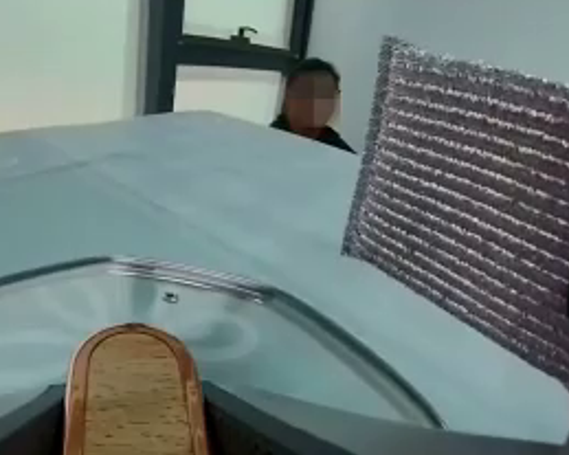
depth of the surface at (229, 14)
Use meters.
Approximately 1.190 meters.
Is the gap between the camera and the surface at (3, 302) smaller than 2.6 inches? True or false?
false
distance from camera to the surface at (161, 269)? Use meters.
0.226 meters.
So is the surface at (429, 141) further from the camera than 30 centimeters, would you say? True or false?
false
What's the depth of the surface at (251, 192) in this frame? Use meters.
Approximately 0.397 meters.
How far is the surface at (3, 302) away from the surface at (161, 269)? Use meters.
My estimate is 0.113 meters.
